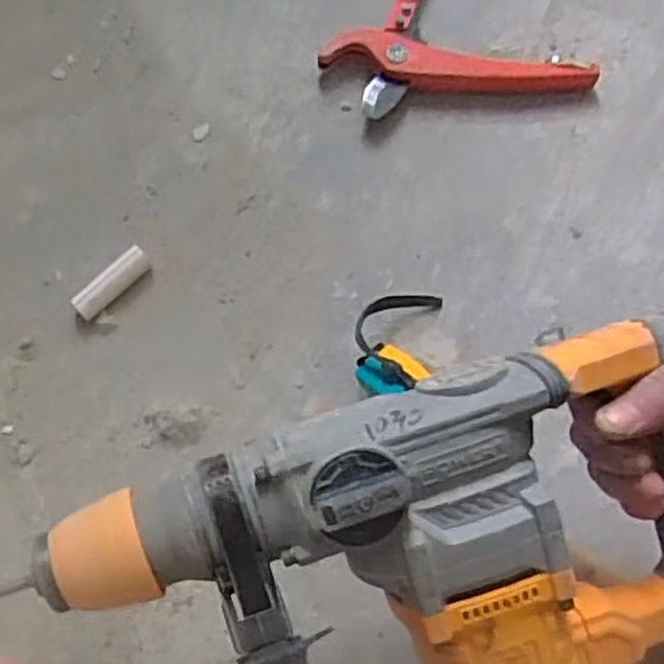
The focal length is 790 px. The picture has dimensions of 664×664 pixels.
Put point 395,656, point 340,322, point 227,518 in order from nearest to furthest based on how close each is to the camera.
1. point 227,518
2. point 395,656
3. point 340,322

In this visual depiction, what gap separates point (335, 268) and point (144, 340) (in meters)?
0.156

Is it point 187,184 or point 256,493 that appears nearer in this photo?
point 256,493

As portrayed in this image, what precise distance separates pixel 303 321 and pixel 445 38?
0.861 ft

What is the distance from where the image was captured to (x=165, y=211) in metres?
0.631

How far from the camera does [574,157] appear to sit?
0.659 metres

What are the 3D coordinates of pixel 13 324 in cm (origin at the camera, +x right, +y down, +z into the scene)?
(-24.4, -0.6, 59.1)

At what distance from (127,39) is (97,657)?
1.604ft

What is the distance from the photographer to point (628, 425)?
1.327ft

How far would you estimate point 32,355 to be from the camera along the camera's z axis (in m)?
0.587

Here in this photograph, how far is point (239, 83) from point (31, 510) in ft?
1.230

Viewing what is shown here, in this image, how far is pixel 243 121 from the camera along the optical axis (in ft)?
2.144

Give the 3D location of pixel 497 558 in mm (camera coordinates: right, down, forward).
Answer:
(80, 111, 387)

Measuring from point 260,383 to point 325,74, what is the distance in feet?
0.843

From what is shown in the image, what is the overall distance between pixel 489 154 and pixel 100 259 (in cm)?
31.4

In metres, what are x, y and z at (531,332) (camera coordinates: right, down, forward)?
(0.148, 0.002, 0.615)

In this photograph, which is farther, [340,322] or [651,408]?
[340,322]

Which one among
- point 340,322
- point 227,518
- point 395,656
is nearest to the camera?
point 227,518

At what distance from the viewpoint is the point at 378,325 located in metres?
0.610

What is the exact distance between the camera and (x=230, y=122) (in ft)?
2.141

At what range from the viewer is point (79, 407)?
0.578 meters

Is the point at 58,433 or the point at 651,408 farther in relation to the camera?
the point at 58,433

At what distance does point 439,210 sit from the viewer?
0.636m
